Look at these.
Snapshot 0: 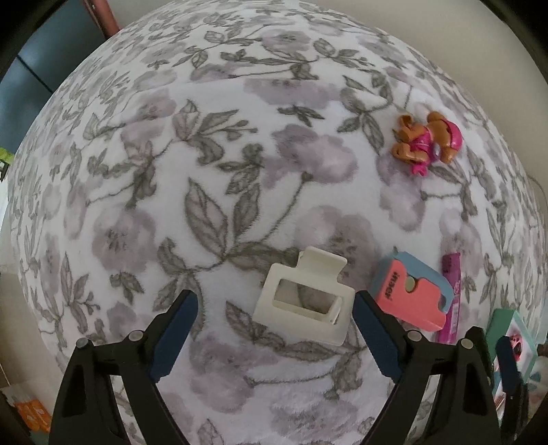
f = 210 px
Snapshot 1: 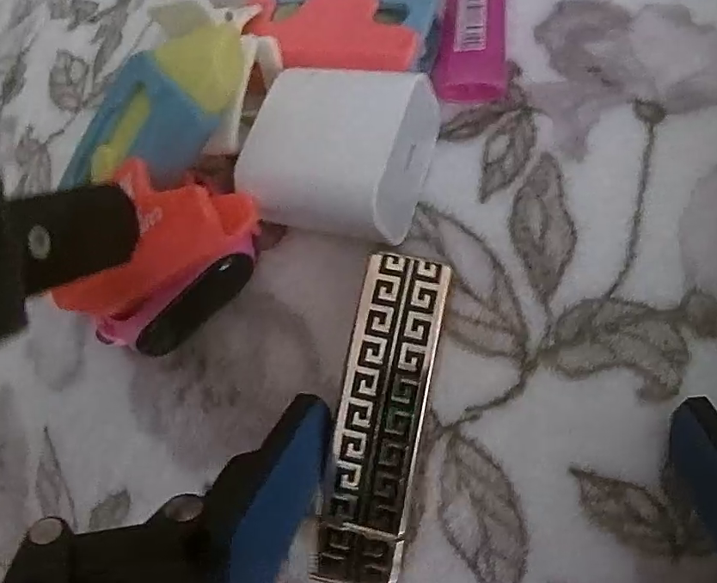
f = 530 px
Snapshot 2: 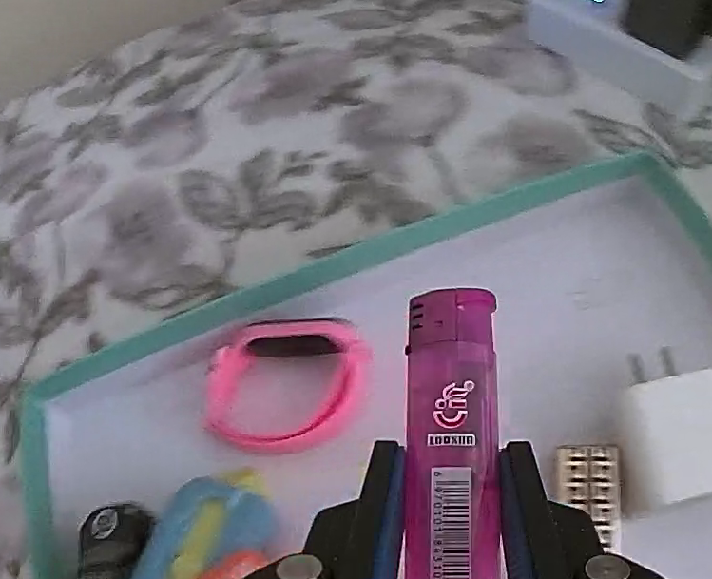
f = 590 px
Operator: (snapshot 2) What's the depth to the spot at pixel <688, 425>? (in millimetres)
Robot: 164
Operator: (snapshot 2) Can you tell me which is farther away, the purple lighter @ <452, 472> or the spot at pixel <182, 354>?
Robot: spot at pixel <182, 354>
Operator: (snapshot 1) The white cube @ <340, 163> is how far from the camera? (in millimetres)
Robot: 123
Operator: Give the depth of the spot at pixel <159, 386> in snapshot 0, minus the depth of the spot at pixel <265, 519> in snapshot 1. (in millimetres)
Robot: 33
